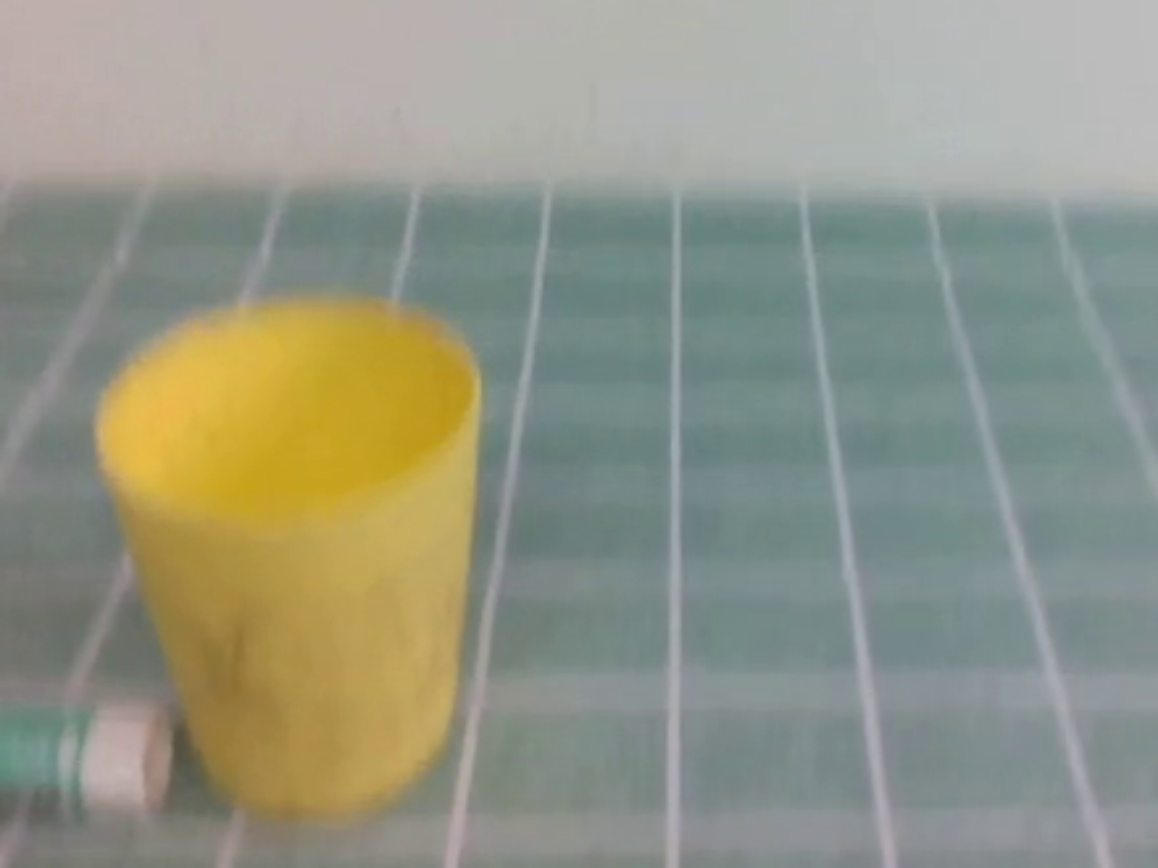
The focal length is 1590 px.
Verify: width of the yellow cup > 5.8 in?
No.
